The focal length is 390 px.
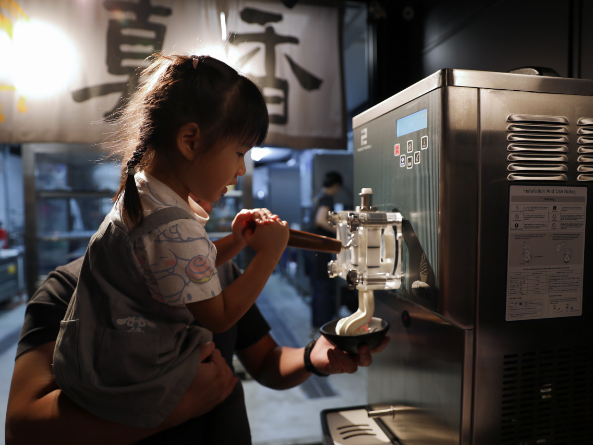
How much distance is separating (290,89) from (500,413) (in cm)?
190

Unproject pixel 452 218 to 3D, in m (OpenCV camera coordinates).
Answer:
(0.25, -0.01, 0.64)

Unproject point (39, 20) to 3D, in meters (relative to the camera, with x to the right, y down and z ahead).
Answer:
(-1.26, -0.99, 1.93)

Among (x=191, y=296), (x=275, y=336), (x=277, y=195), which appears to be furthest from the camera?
(x=277, y=195)

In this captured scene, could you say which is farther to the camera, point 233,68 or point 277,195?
point 277,195

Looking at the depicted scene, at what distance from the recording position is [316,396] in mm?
2561

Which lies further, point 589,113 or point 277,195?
point 277,195

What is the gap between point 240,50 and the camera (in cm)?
204

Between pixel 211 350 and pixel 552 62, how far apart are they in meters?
1.07

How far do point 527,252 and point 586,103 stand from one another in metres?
0.29

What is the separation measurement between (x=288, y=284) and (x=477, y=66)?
5262 millimetres

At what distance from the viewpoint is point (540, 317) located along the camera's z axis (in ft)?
2.26

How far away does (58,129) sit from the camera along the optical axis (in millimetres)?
1982

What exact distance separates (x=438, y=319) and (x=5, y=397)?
116 inches

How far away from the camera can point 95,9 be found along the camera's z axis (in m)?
1.96

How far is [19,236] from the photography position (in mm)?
6228

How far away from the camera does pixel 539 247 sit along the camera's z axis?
26.9 inches

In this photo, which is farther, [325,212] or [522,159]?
[325,212]

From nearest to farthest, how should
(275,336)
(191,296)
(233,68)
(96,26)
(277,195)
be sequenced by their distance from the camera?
(191,296), (233,68), (96,26), (275,336), (277,195)

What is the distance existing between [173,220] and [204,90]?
0.23m

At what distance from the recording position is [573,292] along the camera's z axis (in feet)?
2.30

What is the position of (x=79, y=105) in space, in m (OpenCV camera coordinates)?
(-1.10, -0.60, 2.00)

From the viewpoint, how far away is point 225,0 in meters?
2.07
